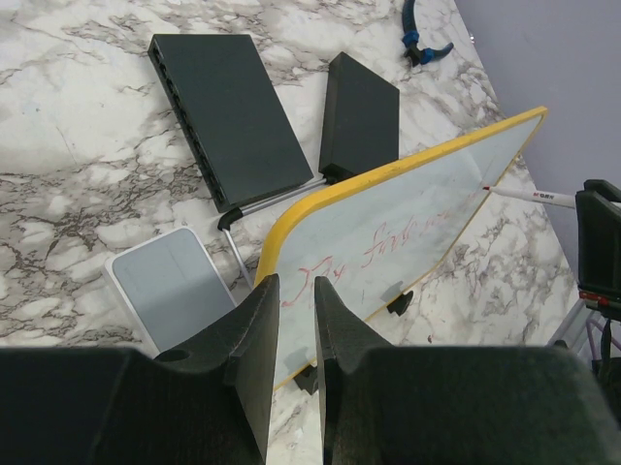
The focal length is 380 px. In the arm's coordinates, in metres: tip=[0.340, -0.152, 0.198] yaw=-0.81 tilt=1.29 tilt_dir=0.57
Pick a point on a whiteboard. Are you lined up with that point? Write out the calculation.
Whiteboard: at (374, 234)
Spot straight below the gripper: (173, 331)
Error right in the image ≈ 0.066 m
Error up in the image ≈ 0.043 m
Image right, in the arm's axes = (cos(yaw), sin(yaw)) = (cos(-0.81), sin(-0.81)) = (0.689, -0.724)
Image up, in the arm's axes = (-sin(yaw), cos(yaw)) = (0.724, 0.689)
Move = error right · image right + error up · image up = 0.066 · (0.689, -0.724) + 0.043 · (0.724, 0.689) = (0.077, -0.018) m
New position = tip + move = (0.340, -0.152) + (0.077, -0.018) = (0.417, -0.170) m
Length of the move = √(0.077² + (-0.018)²) = 0.079 m
Lined up (within 0.02 m)? 0.079 ≥ 0.02, so no
